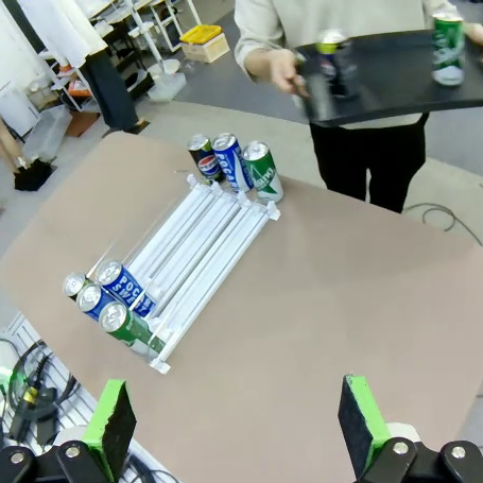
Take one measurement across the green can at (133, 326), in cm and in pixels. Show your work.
Real size ≈ 4.6 cm
Edge pixels: (122, 341), (140, 318)
Size in pixels = √((140 - 122)² + (341 - 318)²) = 29 px
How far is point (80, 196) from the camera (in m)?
1.022
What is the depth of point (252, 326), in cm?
64.9
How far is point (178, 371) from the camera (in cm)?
64.6
